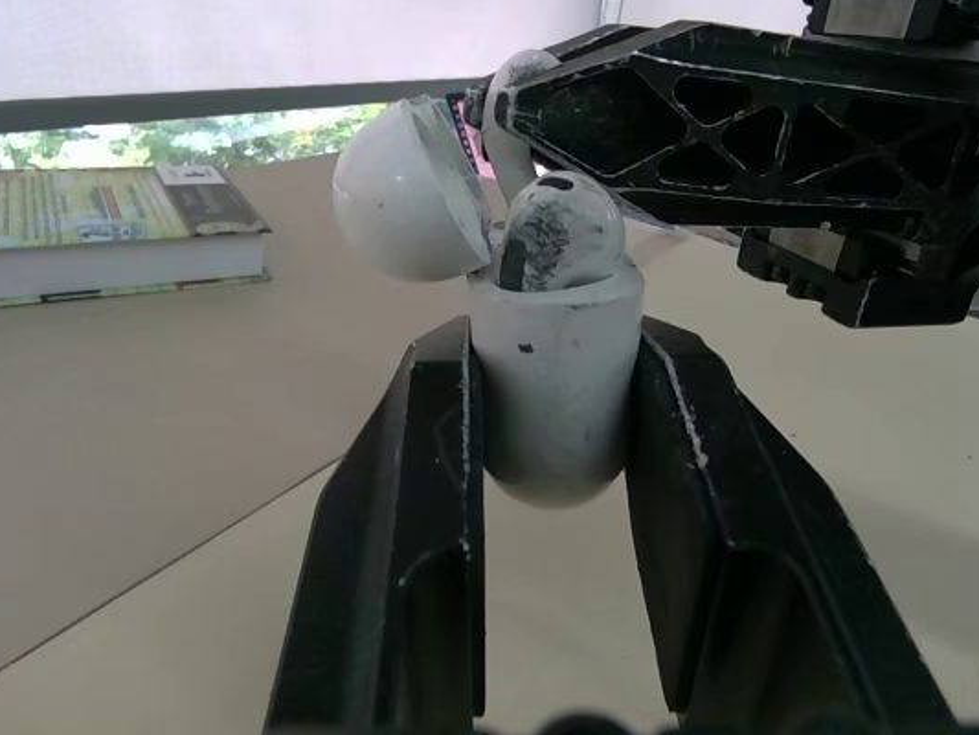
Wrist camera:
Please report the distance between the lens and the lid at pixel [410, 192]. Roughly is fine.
8 centimetres
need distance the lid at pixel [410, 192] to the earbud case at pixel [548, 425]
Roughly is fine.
3 centimetres
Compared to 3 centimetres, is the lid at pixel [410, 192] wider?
No
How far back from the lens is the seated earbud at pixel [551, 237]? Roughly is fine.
8 centimetres
